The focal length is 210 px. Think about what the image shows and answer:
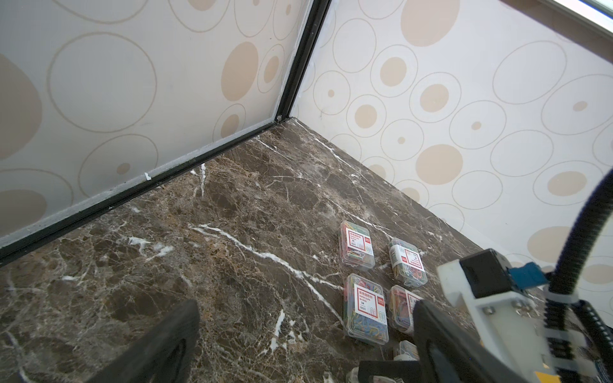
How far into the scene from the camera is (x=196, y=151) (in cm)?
42.1

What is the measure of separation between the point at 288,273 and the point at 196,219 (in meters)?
0.138

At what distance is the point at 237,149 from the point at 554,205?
0.727 metres

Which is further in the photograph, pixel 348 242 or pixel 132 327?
pixel 348 242

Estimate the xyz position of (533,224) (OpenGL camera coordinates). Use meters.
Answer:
(0.573, -0.079, -0.533)

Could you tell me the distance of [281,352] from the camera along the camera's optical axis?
22.0 centimetres

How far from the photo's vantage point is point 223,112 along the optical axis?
17.08 inches

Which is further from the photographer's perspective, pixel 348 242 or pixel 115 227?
pixel 348 242

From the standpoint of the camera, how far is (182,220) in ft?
0.887

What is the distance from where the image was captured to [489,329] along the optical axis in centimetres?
14.9

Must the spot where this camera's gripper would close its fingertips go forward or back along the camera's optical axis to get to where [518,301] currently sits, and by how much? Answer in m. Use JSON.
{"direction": "forward", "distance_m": 0.048}

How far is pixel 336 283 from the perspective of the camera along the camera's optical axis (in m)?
0.304

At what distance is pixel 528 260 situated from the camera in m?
0.571

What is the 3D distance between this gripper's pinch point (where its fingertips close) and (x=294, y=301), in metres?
0.183

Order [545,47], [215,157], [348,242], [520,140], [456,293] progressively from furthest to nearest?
[520,140]
[545,47]
[215,157]
[348,242]
[456,293]

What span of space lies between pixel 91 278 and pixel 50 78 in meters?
0.173

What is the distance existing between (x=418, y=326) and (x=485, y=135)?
0.577 m

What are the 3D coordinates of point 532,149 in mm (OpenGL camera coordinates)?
(505, 86, -473)

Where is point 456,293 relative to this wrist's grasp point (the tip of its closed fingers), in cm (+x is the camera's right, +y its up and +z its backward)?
(11.8, -2.4, -7.0)

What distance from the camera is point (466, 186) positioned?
556mm

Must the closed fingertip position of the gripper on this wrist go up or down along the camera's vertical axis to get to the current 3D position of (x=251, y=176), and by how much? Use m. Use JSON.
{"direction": "up", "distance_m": 0.075}

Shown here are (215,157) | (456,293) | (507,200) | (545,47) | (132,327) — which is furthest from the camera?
(507,200)

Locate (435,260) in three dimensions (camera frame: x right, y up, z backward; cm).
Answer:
(27.0, -13.4, -43.9)

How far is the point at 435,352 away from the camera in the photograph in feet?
0.266

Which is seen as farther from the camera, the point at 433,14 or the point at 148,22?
the point at 433,14

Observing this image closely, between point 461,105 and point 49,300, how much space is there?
70.4cm

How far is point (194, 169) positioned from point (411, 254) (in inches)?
15.23
